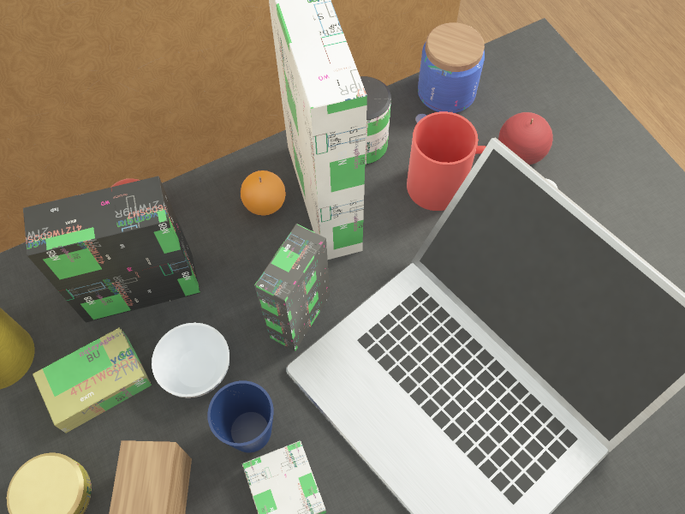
Q1. Which of the spot at pixel (x=24, y=57) and the box @ (x=283, y=482) is at the front, depth-wise?
A1. box @ (x=283, y=482)

Q2. What's nearer the camera in this picture, the mug @ (x=443, y=146) or the spot at pixel (x=84, y=487)?
A2. spot at pixel (x=84, y=487)

Q3. How far away from the viewer does the spot at pixel (x=282, y=138) sit, in centimetres? Digits only.
A3. 105.6

Q4. When you look at this picture and think about how far things are from the camera, which would you say is nearer, the spot at pixel (x=556, y=168) or the spot at pixel (x=13, y=493)?
A4. spot at pixel (x=13, y=493)

Q5. What's the as-the-crow-flies distance from the spot at pixel (x=24, y=57) to the box @ (x=283, y=482), in centimetres? Digits only.
A5. 69.7

Q6. Estimate the camera's range to the spot at pixel (x=508, y=200). Use centimetres. Digits only.
A6. 83.5

Q7. what depth is the spot at pixel (x=213, y=2) at
Use centimetres. Digits only.
A7. 110.5

Q8. The mug @ (x=443, y=146) and the spot at pixel (x=84, y=487): distance, in centimetres? Digits only.
A8. 62.6

